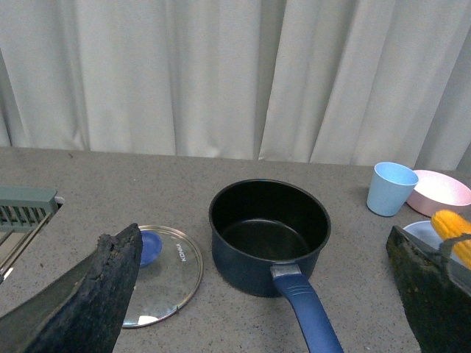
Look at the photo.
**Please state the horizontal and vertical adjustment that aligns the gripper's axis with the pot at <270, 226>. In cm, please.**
right: 5.1 cm, down: 25.3 cm

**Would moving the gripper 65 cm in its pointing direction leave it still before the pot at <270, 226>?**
no

